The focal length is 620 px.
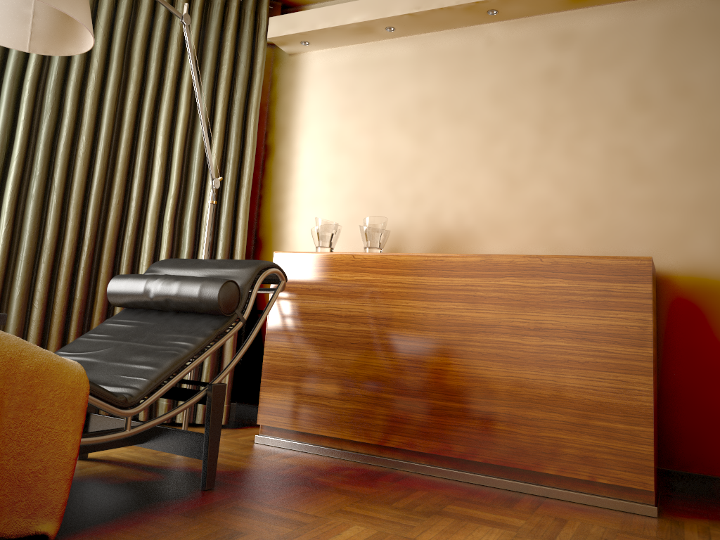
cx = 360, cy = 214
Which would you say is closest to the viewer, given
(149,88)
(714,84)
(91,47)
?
(91,47)

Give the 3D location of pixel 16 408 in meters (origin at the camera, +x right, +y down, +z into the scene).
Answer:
(-0.81, 0.46, 1.46)

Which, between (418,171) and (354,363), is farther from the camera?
(418,171)

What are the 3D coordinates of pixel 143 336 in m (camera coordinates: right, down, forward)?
(-0.77, 0.44, 2.21)

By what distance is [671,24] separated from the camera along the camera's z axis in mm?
2822

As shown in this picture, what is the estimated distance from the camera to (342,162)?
3.48 meters

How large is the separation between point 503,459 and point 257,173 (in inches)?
83.9

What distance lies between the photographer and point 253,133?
3520 millimetres

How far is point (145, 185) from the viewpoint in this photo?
3.39 metres

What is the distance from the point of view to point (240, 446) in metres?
2.79

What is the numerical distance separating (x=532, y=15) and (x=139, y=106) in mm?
2152

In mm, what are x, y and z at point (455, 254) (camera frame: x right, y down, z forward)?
(401, 171, 2612)

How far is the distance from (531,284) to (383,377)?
74cm

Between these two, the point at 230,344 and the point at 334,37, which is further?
the point at 334,37

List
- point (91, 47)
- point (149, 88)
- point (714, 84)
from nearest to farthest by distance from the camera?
point (91, 47), point (714, 84), point (149, 88)

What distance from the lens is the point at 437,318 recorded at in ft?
8.51

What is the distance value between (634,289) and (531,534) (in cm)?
95

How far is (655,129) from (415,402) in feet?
5.24

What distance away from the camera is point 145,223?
3324mm

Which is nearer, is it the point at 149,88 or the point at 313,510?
the point at 313,510

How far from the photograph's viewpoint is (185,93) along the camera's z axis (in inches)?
135

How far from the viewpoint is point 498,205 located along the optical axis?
9.93 feet

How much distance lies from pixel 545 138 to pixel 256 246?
1.72 m
